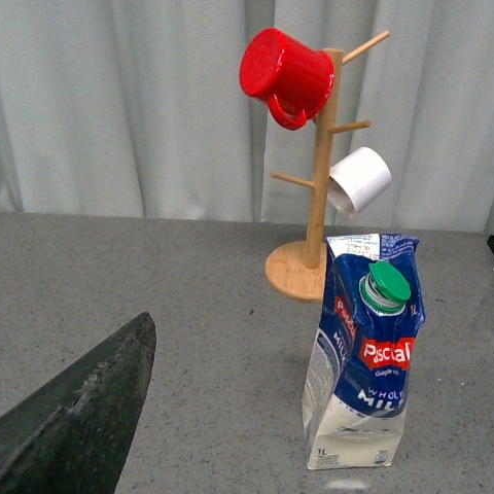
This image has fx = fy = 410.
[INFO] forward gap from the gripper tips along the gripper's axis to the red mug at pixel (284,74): 32.9 cm
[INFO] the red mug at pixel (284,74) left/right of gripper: Left
